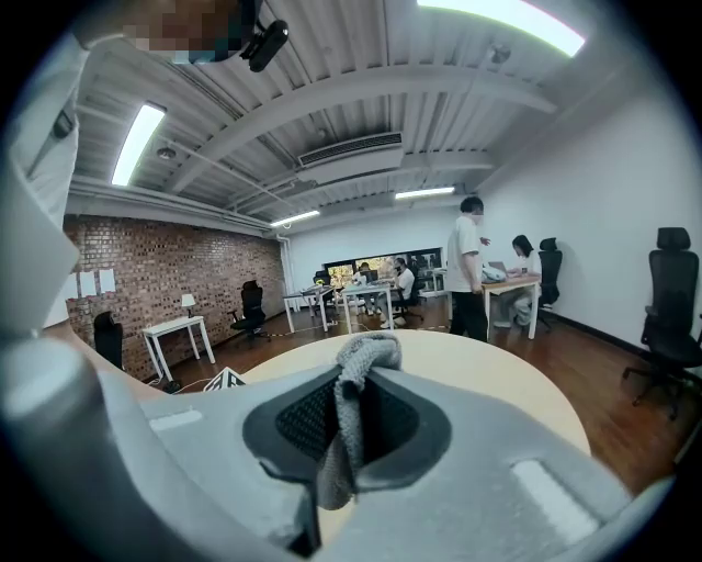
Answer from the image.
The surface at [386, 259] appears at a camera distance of 466 centimeters.
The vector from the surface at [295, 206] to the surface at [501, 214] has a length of 483 centimeters.
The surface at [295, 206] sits 409 centimeters from the camera.
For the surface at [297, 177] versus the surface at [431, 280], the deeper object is the surface at [431, 280].
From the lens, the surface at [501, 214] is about 251 centimeters away.
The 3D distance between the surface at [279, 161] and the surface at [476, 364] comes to 322 centimeters.
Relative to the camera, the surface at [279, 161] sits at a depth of 218 centimeters.
